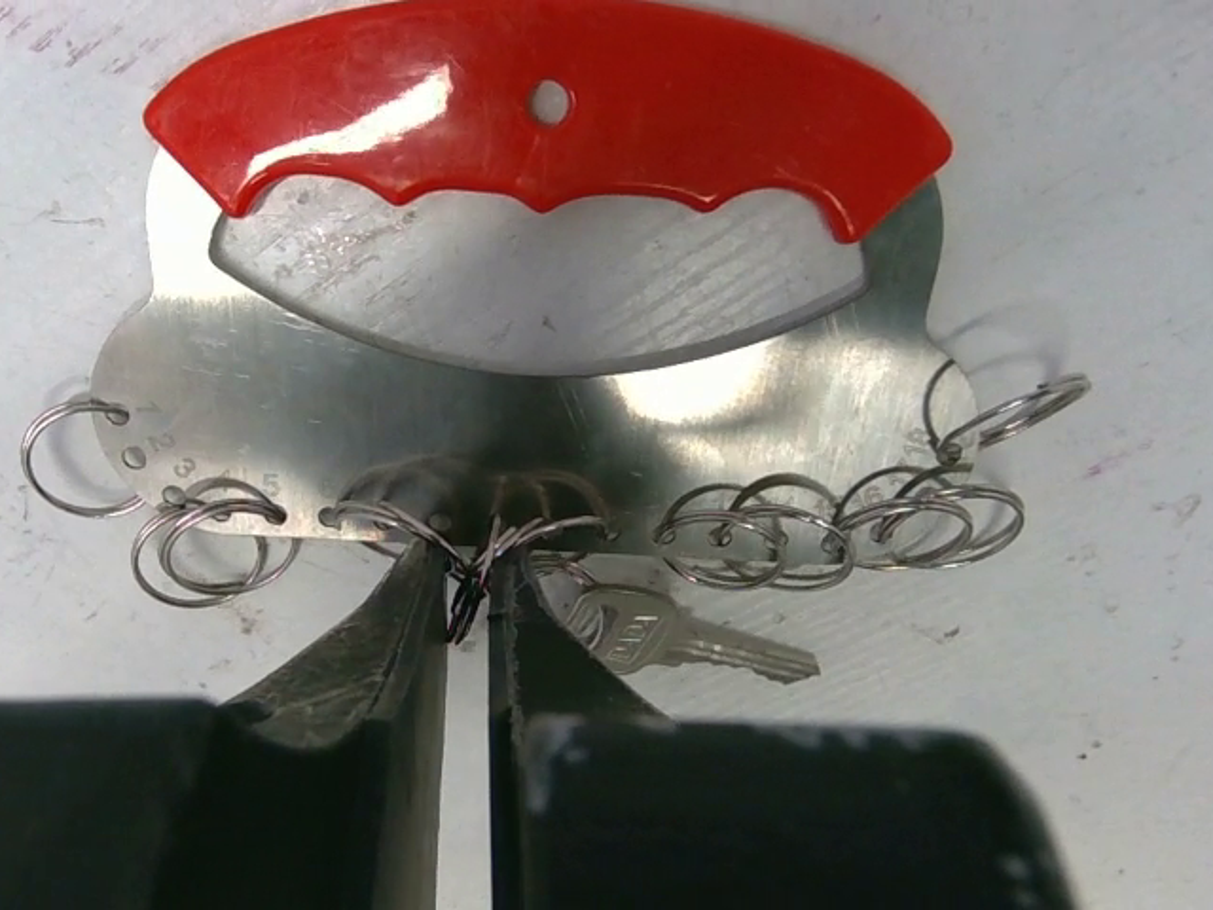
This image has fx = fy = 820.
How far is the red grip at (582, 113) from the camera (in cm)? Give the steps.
Real size ≈ 11.6 cm
Edge pixels: (158, 95), (942, 130)
Apparent size = √((942 − 158)² + (130 − 95)²) = 785 px
Distance = focal length × real size ÷ apparent size = 820 × 11.6 ÷ 785 = 12.1 cm
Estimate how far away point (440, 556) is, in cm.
13.2
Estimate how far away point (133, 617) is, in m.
0.17
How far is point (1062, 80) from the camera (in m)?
0.12
